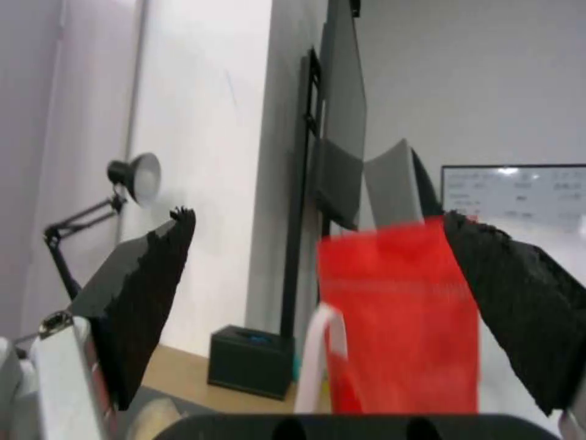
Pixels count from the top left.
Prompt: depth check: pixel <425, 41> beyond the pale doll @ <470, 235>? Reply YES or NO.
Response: not in the image

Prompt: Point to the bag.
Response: <397, 317>

